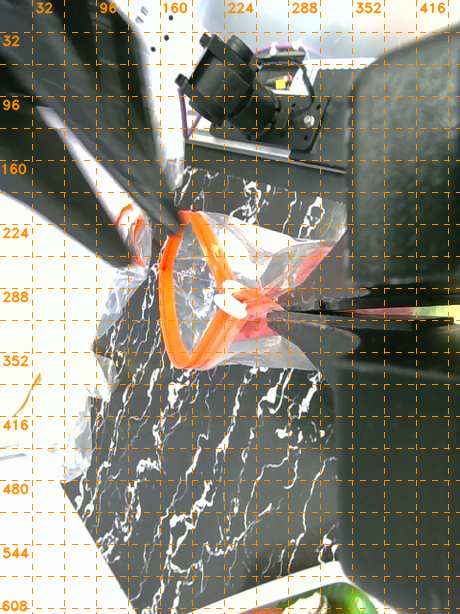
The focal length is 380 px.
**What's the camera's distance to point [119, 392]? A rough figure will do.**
about 692 millimetres

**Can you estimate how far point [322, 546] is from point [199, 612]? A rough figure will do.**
about 149 millimetres

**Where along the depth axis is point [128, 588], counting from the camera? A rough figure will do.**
about 618 millimetres

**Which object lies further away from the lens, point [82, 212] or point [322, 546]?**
point [322, 546]

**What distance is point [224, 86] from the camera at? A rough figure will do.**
about 424 millimetres

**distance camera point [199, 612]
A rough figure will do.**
about 391 millimetres

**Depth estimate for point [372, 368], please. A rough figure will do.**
about 37 millimetres

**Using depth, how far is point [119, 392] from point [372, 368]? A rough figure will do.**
about 710 millimetres

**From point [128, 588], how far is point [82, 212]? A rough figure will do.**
about 708 millimetres

